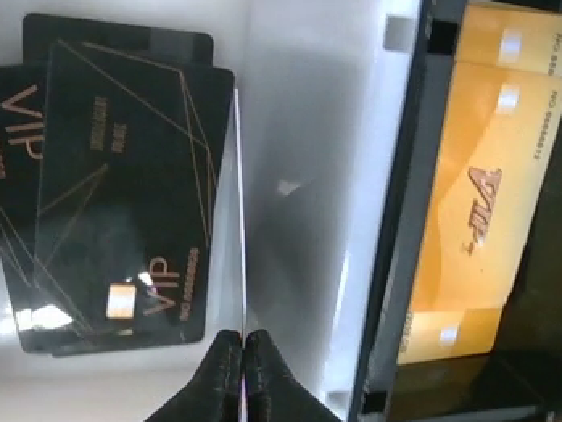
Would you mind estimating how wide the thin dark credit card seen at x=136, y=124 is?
53 millimetres
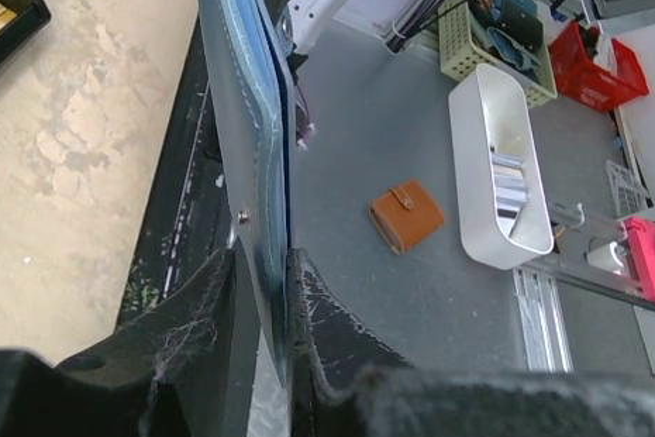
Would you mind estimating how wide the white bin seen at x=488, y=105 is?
131 millimetres
